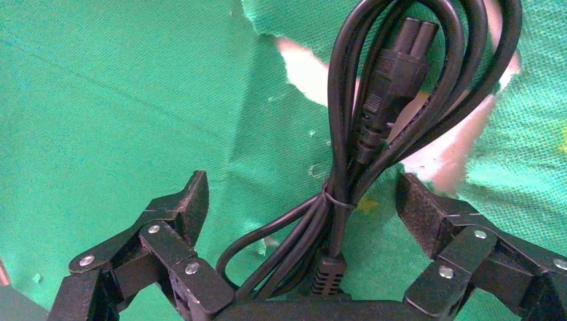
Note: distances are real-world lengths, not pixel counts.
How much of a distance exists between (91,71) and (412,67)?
198 millimetres

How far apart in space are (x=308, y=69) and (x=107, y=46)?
131 millimetres

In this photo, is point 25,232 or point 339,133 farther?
point 25,232

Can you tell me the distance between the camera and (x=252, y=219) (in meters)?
0.198

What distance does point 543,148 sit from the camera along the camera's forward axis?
0.131 meters

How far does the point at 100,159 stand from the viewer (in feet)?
0.724

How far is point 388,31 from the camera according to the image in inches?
4.89

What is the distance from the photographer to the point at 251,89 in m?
0.164

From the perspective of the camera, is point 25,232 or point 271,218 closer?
point 271,218

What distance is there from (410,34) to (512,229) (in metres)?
0.110

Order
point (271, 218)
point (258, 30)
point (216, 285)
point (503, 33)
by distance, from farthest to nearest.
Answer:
point (271, 218)
point (258, 30)
point (503, 33)
point (216, 285)

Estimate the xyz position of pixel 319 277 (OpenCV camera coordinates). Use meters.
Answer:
(0.019, 0.061, 0.155)

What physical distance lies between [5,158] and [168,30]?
0.705ft

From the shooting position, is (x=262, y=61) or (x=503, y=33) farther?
(x=262, y=61)

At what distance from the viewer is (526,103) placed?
128 mm

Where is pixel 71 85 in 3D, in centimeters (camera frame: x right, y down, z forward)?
(-14.9, -5.5, 20.3)

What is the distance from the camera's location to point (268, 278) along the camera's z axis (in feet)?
0.536

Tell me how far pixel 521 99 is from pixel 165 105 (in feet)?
0.624

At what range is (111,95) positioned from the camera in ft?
0.642

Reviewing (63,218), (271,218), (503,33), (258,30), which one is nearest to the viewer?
(503,33)

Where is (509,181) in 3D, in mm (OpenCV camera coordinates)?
(108, 8, 139)

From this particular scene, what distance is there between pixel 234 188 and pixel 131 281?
0.098m

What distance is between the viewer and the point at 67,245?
0.277m
